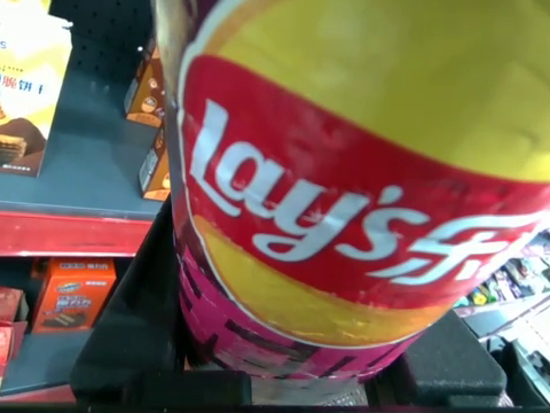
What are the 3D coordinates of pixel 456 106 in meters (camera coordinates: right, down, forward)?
(0.018, -0.010, 0.040)

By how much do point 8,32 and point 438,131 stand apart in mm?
311

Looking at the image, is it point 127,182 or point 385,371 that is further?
point 127,182

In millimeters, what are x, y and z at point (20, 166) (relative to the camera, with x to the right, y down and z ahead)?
(-233, -36, 323)

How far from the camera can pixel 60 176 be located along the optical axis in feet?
1.173

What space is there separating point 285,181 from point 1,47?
304mm

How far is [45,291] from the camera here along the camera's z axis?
1.726 ft

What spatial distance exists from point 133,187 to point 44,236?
0.359 ft

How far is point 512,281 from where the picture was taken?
1857mm

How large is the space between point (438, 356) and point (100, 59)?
0.565 metres

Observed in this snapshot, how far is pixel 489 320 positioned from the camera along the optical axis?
5.688ft

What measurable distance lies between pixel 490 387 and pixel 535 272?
2367 mm

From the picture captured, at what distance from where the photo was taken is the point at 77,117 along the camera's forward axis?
433mm

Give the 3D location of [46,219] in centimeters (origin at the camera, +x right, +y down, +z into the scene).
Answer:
(-20.5, 1.2, 31.9)

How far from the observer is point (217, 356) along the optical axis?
0.252ft

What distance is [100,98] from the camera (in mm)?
482

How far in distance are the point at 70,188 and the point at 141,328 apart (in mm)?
333

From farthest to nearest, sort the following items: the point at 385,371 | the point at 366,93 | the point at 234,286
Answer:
the point at 385,371 > the point at 234,286 > the point at 366,93

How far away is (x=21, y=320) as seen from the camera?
0.509 metres

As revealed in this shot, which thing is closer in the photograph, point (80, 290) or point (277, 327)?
point (277, 327)

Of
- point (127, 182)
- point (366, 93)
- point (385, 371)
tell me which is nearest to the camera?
point (366, 93)

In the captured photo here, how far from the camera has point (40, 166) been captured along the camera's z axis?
35.1cm

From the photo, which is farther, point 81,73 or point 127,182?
point 81,73
